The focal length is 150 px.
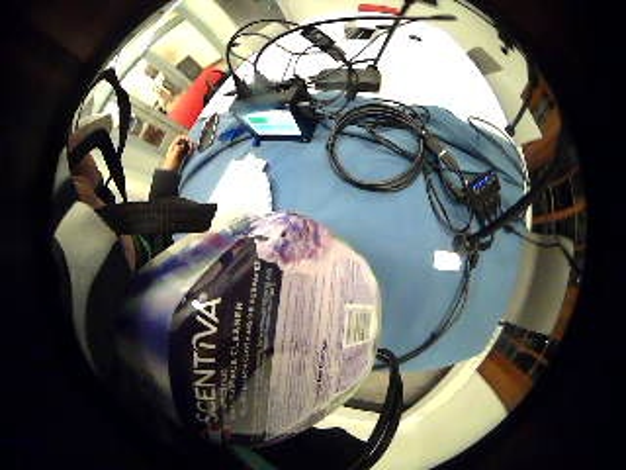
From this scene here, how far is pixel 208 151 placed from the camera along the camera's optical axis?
313 millimetres

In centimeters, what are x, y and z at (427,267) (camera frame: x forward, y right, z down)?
(17.4, 15.5, 5.8)

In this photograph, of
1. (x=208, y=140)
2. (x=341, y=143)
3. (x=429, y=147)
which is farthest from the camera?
(x=208, y=140)

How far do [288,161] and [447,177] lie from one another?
0.270m

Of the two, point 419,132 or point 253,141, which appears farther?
point 253,141

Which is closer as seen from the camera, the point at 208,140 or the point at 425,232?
the point at 425,232

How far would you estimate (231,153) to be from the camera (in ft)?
0.967

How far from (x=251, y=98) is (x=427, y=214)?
1.062ft

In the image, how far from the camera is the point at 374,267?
195 mm

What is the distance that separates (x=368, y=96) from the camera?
217mm

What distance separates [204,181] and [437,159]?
0.487 meters

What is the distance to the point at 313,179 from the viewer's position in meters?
0.236

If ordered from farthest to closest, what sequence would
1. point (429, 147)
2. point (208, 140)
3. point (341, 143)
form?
point (208, 140), point (341, 143), point (429, 147)

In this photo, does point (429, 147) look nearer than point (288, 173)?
Yes

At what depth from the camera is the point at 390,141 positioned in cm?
18.9

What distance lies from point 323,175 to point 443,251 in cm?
21.7

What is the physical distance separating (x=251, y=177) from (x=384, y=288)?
28.0 cm

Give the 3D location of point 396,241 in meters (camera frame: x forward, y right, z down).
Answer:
(0.191, 0.109, 0.022)

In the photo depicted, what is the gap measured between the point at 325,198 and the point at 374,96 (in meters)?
0.231

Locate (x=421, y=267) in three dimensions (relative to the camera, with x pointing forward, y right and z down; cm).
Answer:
(17.6, 14.6, 5.8)

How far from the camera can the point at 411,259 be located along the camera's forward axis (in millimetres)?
181

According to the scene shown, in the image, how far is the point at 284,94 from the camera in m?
0.158

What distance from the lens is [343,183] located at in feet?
0.729
